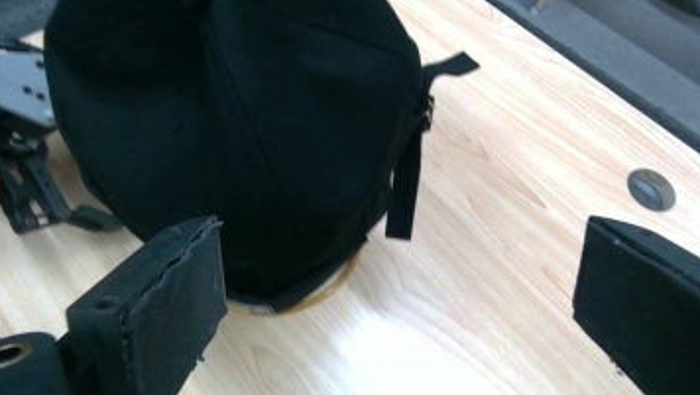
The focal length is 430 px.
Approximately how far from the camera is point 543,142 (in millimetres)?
437

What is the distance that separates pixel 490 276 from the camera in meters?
0.363

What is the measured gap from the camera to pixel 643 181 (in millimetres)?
422

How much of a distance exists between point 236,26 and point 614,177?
41.0 centimetres

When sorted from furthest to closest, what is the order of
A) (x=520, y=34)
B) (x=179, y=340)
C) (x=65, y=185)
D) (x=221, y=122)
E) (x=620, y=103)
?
(x=520, y=34) → (x=620, y=103) → (x=65, y=185) → (x=221, y=122) → (x=179, y=340)

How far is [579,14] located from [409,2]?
125.5 cm

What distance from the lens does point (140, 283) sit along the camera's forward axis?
6.7 cm

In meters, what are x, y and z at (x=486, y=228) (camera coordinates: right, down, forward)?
(0.124, 0.029, 0.384)

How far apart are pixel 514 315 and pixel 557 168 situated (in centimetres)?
16.5

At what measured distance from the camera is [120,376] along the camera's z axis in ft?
0.202

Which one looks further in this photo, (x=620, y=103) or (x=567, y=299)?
(x=620, y=103)

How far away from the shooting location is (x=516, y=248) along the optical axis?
0.377 metres

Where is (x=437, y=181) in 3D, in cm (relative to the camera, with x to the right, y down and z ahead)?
(8.3, -1.5, 40.5)

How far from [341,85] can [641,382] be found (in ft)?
0.448

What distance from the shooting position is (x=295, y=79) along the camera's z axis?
0.541 ft

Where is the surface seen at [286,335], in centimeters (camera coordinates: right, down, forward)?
(-4.9, 10.6, 32.9)

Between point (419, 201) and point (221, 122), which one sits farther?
point (419, 201)

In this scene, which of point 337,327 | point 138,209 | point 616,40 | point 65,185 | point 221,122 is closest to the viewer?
point 221,122

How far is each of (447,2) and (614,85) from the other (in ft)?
3.499

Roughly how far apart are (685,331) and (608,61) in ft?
5.226

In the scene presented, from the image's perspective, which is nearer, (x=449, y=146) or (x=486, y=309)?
(x=486, y=309)

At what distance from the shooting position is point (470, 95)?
46.1 centimetres

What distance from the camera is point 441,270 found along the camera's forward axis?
363 mm
